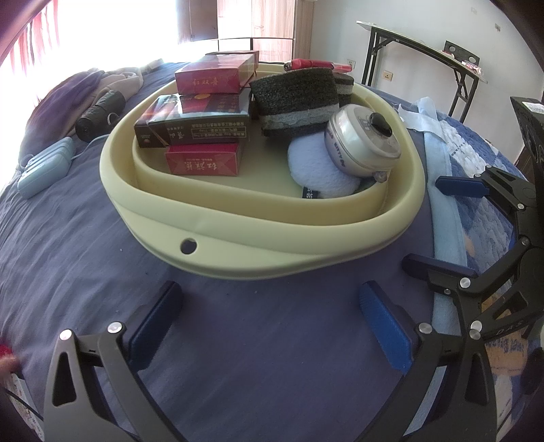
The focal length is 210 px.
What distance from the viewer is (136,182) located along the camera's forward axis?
0.13m

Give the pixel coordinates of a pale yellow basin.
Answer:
[258, 238]

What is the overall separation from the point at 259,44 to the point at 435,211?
6.014 ft

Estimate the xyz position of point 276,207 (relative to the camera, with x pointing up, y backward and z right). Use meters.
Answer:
(0.007, -0.108, 0.003)

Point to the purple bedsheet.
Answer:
[68, 255]

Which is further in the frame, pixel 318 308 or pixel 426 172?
pixel 426 172

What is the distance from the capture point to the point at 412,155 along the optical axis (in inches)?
5.38

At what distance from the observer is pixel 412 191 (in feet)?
0.36

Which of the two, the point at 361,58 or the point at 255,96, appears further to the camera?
the point at 361,58

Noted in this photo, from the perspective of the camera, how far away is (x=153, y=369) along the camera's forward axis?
84 millimetres

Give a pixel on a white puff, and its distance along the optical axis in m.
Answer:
(319, 169), 0.137 m

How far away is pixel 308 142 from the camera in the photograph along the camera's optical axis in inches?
5.56

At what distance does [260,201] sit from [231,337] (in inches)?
3.07

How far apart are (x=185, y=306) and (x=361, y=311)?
0.11 meters

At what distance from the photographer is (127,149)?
136mm

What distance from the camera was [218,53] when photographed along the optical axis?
0.513 feet

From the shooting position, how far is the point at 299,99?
0.13 metres

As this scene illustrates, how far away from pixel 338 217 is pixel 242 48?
1944 mm

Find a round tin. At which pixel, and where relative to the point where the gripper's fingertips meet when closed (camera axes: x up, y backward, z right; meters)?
[363,143], offset (0.079, 0.025, 0.054)

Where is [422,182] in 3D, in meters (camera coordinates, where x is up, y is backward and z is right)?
(0.028, -0.119, 0.109)

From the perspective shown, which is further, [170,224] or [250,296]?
[250,296]
